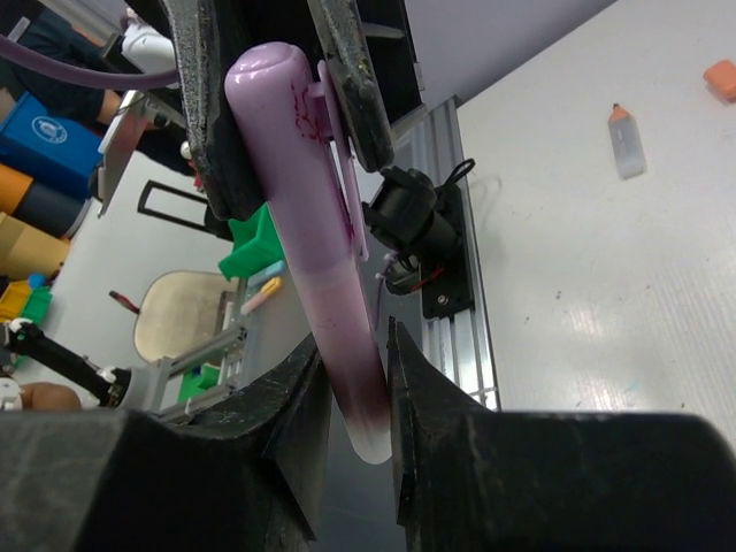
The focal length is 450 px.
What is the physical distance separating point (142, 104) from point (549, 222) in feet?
2.593

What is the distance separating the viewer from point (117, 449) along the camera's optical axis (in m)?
0.032

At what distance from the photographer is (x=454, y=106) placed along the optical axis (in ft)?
2.441

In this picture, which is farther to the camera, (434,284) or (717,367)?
(434,284)

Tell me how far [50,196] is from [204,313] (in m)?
1.464

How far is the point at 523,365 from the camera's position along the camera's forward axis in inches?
18.35

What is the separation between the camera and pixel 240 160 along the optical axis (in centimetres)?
7.8

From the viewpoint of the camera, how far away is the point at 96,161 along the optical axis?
7.839 ft

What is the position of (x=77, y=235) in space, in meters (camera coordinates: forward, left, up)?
(2.336, 1.563, 0.202)

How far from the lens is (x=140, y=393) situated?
101.8cm

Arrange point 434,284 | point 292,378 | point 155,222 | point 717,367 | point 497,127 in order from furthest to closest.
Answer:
1. point 155,222
2. point 497,127
3. point 434,284
4. point 717,367
5. point 292,378

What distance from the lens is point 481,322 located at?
0.523 metres

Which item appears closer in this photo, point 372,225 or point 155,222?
point 372,225

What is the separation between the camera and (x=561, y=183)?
0.531m

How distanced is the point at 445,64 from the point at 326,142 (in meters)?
0.702

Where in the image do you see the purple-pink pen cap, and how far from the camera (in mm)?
(282, 97), 74 mm

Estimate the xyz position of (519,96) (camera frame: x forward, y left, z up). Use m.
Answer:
(0.648, -0.205, 0.256)

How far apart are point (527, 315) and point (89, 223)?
250.9 cm
